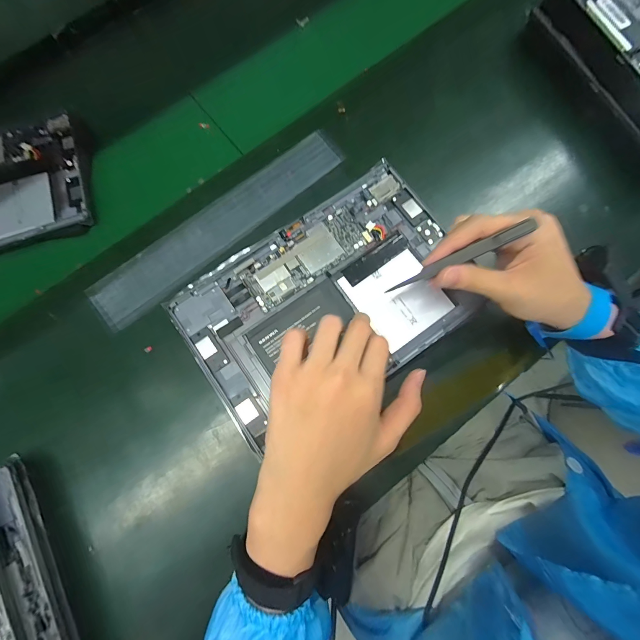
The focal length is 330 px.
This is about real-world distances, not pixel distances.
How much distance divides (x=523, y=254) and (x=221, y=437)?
0.311m

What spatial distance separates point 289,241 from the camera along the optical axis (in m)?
0.315

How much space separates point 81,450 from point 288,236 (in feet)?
0.965

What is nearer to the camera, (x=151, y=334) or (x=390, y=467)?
(x=390, y=467)

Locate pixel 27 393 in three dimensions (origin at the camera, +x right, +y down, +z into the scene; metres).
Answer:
(-0.312, 0.078, 0.348)

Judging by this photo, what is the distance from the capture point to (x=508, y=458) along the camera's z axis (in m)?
0.400

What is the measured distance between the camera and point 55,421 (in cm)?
33.7

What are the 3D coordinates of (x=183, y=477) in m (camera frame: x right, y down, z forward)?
(-0.134, 0.155, 0.322)

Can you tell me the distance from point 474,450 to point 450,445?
28mm

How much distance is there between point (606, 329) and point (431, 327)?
13.5 cm

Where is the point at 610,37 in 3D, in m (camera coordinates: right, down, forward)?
(0.319, -0.310, 0.367)

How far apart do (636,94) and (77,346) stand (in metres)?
0.662

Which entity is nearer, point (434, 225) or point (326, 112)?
point (434, 225)

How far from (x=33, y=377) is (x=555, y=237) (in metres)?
0.503

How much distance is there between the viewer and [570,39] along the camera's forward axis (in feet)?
1.294

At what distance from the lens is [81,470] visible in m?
0.321

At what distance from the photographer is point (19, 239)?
1.230 ft

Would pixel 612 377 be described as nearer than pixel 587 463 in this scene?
Yes

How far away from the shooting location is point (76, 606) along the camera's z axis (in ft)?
0.946

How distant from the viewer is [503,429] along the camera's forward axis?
1.371 ft

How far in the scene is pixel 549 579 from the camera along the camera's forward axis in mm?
251
